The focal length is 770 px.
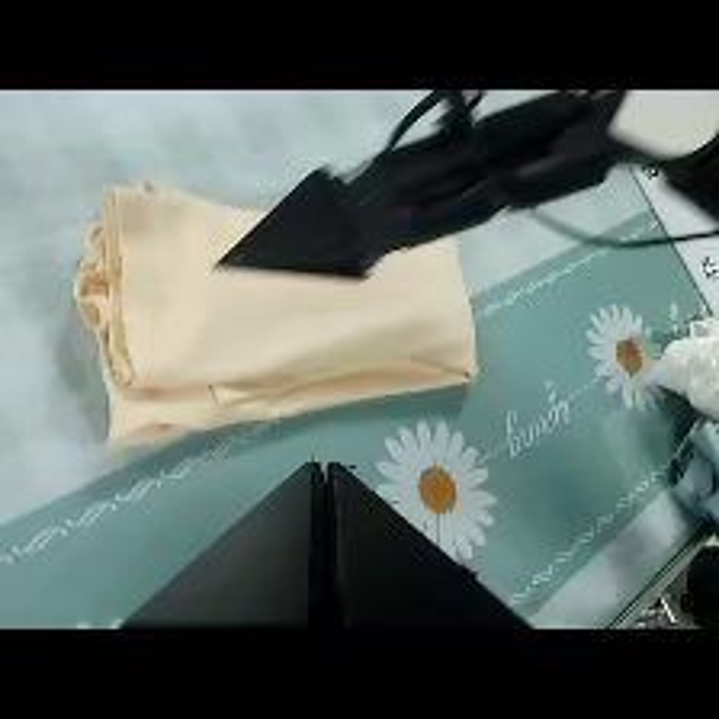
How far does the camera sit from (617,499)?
0.724 meters

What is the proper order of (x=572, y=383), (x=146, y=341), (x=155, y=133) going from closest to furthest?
(x=146, y=341) → (x=155, y=133) → (x=572, y=383)

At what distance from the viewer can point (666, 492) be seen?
0.760 m

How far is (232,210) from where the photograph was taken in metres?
0.608

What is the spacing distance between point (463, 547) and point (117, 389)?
0.303 m

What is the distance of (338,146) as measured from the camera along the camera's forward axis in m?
0.696

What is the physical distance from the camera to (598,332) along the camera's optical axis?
79.2 cm

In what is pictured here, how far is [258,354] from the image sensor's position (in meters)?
0.541

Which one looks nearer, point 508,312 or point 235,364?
point 235,364

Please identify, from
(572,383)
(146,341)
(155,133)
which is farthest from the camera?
(572,383)

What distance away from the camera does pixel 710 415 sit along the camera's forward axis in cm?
77.9

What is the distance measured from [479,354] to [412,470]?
0.142 metres

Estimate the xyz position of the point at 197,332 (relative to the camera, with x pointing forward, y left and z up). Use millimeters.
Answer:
(521, 93, 27)

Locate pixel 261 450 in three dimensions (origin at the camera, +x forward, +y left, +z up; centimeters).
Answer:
(55.8, 5.3, -5.7)

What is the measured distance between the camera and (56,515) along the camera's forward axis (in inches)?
18.70

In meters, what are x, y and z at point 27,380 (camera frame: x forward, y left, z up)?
(0.493, 0.197, -0.006)

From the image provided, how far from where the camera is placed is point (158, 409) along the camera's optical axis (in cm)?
49.7

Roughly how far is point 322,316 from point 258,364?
0.069m

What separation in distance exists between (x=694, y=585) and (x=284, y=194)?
515 millimetres

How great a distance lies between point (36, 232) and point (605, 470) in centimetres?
53.5

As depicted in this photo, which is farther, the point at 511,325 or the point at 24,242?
the point at 511,325

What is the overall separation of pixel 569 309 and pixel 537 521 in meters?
0.232

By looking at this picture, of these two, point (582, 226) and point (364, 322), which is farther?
point (582, 226)
